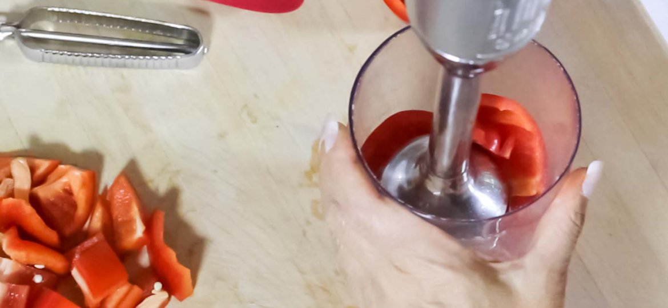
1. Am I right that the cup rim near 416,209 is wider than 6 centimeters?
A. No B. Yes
B
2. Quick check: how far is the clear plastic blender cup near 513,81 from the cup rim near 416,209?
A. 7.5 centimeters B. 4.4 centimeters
A
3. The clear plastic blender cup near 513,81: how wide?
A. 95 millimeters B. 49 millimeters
A
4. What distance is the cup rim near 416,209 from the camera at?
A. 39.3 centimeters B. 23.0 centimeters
A
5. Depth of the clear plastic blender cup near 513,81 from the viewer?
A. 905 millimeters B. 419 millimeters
B
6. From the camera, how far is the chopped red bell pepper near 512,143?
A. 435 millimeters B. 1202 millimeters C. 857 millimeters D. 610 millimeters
A
